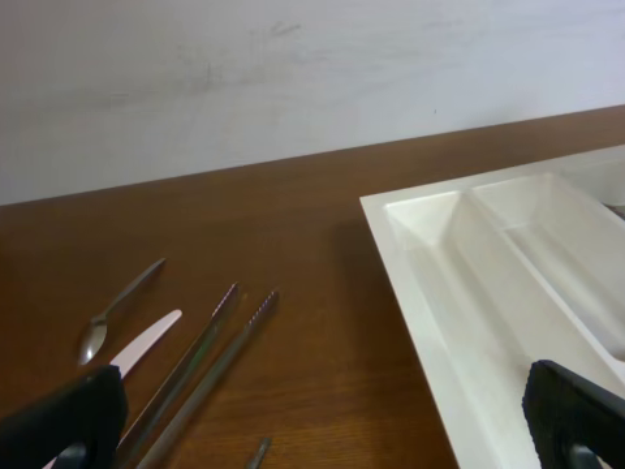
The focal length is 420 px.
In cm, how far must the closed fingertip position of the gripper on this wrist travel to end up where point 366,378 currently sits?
20.8

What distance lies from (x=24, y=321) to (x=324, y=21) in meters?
0.470

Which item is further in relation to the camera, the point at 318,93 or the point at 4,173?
the point at 4,173

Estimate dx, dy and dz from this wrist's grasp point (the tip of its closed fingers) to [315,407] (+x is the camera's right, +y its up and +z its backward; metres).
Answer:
(0.000, -0.080, -0.184)

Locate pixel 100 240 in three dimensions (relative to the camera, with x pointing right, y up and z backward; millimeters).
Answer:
(-258, -7, -524)

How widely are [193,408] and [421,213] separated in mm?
244

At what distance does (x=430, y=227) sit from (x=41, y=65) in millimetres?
536

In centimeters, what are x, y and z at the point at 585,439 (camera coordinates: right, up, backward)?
(4.9, -3.7, -7.3)

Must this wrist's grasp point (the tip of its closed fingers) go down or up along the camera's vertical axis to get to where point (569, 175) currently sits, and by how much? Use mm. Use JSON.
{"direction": "up", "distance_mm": 87}

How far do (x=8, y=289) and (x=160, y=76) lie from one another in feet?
1.030

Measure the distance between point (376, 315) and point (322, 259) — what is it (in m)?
0.094

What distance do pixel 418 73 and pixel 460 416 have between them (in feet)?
1.553

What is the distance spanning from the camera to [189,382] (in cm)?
31.6

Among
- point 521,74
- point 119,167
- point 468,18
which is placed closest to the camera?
point 468,18

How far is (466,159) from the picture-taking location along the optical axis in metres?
0.524

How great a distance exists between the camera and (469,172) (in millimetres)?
495

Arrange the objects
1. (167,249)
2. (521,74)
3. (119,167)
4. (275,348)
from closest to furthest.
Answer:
(275,348) → (167,249) → (521,74) → (119,167)

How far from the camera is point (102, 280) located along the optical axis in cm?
45.0

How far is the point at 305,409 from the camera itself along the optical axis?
0.279 meters

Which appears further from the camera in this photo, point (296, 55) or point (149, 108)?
point (149, 108)

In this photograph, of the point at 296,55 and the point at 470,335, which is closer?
the point at 470,335

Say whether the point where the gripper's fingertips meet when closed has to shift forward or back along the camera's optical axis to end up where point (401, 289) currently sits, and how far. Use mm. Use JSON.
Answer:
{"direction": "forward", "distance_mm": 189}

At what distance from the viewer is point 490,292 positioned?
33.0cm

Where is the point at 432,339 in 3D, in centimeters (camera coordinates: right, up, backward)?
(7.1, -6.1, -24.5)

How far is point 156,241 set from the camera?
49.6 cm

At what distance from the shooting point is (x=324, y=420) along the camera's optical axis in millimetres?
270

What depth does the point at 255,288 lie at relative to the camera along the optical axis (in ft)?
1.287
